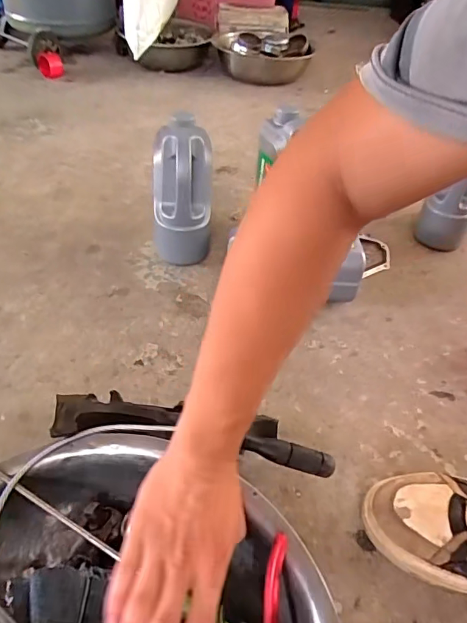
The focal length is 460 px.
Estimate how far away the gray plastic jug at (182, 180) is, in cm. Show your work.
Edges: (182, 112), (182, 266)
True size ~ 25.4 cm
Size in pixels = 266 - 112 = 154 px
Depth = focal length * true size / size in pixels = 460 * 25.4 / 154 = 75.9 cm
